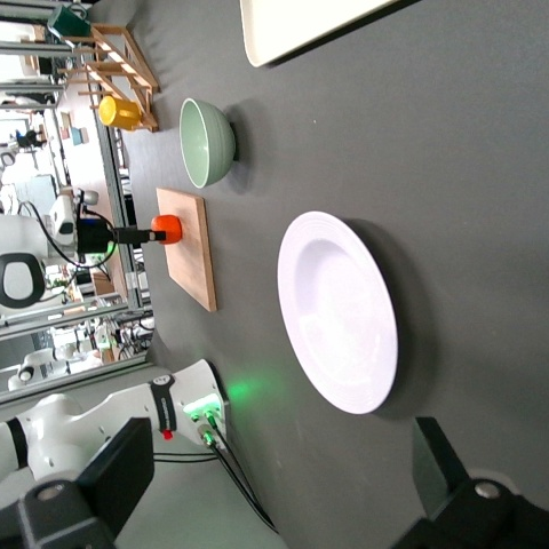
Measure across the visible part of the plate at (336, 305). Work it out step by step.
Physical span ~ 21.2 cm
Edge pixels: (305, 214), (370, 411)
Span in pixels = sqrt((370 - 305)**2 + (411 - 214)**2) = 207 px
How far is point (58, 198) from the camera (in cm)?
81.9
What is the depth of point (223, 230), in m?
0.80
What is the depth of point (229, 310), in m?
0.86
